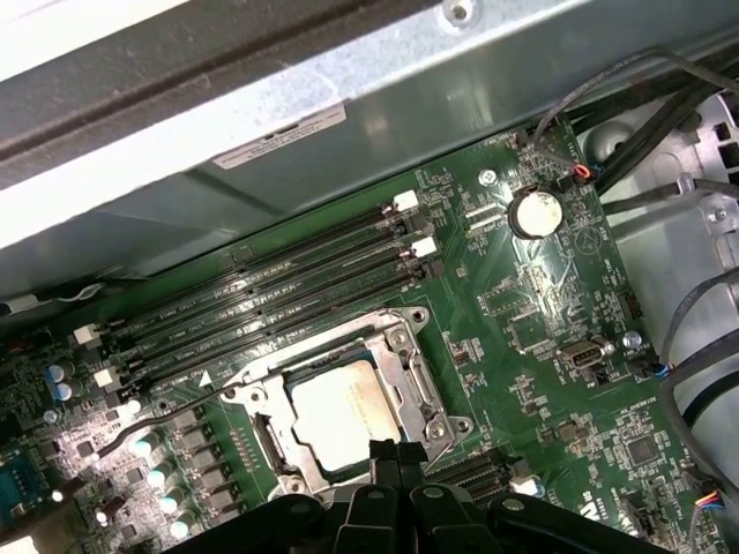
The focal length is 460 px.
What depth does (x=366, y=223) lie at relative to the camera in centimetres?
20.3

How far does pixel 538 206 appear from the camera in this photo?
7.88 inches

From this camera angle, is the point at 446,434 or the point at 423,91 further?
the point at 446,434

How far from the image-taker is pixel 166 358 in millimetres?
209

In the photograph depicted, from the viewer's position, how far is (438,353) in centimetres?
21.0

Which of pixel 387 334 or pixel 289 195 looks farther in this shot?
pixel 387 334

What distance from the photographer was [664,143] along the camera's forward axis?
22.2 centimetres

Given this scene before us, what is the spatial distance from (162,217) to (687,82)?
23.3 centimetres

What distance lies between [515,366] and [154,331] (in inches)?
6.58

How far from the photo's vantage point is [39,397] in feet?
0.694

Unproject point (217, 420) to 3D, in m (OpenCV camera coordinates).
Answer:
(-0.071, 0.064, 0.212)

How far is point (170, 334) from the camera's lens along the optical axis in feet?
0.684

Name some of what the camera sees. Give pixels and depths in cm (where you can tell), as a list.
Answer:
- cpu cover (412, 372): 20.4 cm
- thin wire lever (163, 419)

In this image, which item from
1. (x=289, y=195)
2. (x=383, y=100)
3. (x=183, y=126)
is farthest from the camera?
(x=289, y=195)

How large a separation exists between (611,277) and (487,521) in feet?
0.480

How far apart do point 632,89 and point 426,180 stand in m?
0.112

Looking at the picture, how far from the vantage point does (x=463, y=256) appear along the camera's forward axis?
207 millimetres

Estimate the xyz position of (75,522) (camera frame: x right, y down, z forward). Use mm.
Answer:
(-138, 113, 212)
